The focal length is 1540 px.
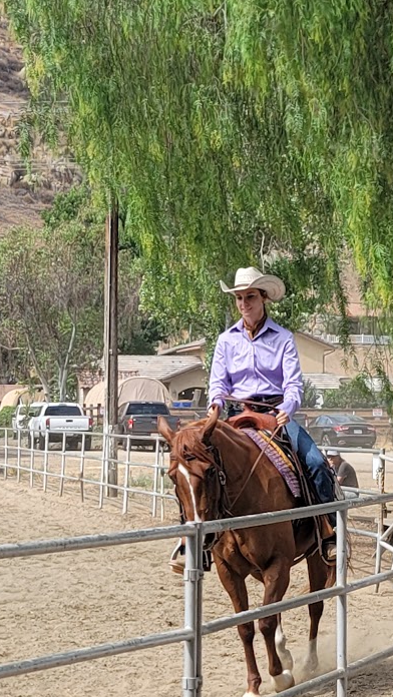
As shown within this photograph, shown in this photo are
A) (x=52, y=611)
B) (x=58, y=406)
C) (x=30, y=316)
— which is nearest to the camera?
(x=52, y=611)

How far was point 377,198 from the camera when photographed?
16.4 metres

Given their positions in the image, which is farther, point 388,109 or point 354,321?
point 354,321

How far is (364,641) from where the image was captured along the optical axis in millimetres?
11196

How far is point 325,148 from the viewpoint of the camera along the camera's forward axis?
54.2 ft

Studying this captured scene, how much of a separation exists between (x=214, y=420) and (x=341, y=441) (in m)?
41.4

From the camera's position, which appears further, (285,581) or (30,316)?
(30,316)

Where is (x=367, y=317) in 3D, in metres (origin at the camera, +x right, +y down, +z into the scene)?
(2.13, -0.37, 19.36)

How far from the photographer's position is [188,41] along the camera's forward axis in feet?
59.6

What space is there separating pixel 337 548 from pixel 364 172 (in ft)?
29.4

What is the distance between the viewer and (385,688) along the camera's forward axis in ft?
31.8

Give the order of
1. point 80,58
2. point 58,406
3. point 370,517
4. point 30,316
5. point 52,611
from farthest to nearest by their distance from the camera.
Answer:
1. point 30,316
2. point 58,406
3. point 370,517
4. point 80,58
5. point 52,611

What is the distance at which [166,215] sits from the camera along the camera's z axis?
757 inches

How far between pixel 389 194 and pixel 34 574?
5.49 meters

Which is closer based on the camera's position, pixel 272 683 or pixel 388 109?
pixel 272 683

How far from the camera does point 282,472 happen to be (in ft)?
30.7

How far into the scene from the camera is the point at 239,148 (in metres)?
18.6

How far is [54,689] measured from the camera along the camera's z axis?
9.91 meters

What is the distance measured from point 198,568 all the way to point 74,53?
45.3 feet

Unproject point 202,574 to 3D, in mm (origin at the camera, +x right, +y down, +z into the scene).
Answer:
(22, 878, 5944)

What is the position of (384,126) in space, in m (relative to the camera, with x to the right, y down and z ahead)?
(1.95, -2.29, 16.32)

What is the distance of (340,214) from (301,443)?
7.75 m

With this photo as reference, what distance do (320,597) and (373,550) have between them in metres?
12.7
